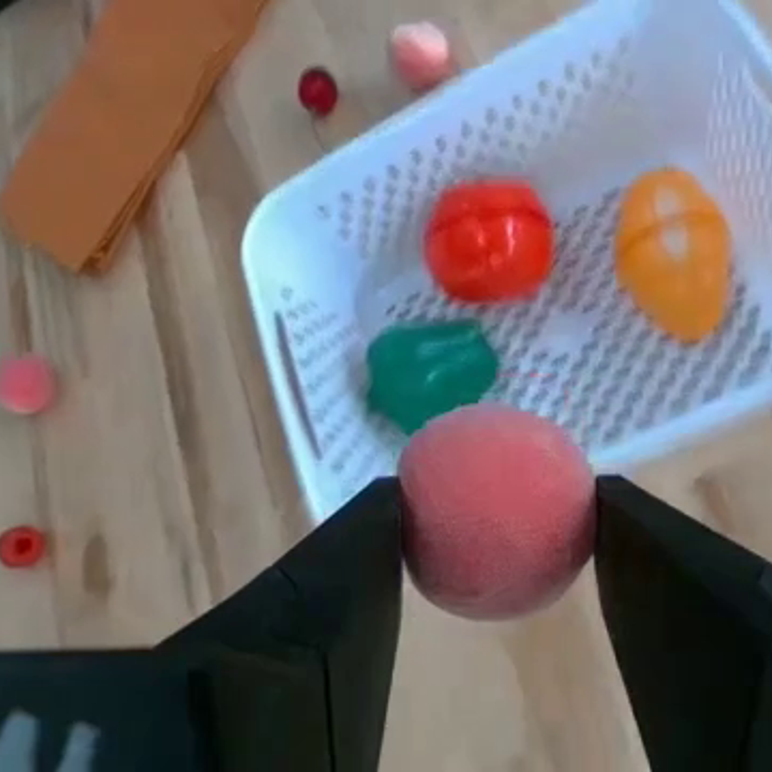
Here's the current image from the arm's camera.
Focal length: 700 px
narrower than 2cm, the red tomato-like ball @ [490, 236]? No.
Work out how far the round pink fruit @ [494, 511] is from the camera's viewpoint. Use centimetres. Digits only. 9.6
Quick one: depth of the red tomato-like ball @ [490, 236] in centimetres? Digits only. 27.6
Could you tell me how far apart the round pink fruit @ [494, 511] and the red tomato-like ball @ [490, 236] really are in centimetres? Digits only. 19.6
